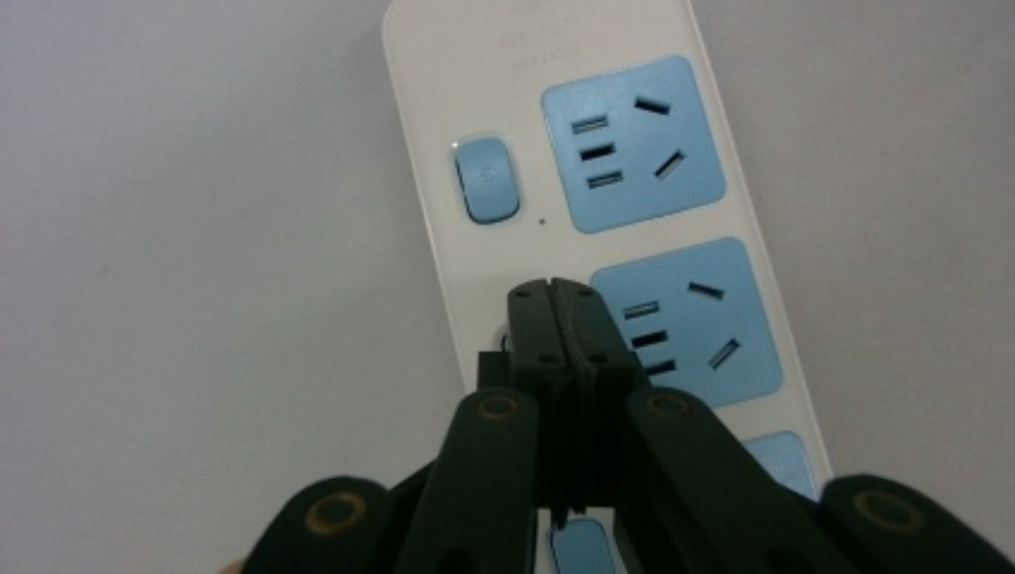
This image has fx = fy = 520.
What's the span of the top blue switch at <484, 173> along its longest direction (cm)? 2.0 cm
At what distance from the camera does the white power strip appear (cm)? 11.7 cm
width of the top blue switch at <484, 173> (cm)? 1.1 cm
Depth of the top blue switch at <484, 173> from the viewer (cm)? 11.6 cm
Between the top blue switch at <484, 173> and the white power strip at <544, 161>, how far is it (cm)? 1.4 cm
